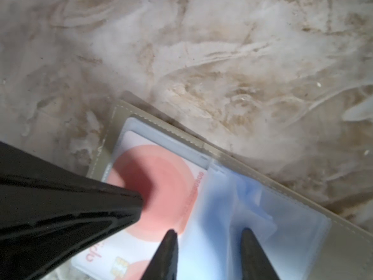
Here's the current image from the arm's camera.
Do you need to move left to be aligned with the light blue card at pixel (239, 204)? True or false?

false

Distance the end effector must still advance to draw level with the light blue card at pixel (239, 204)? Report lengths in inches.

0.8

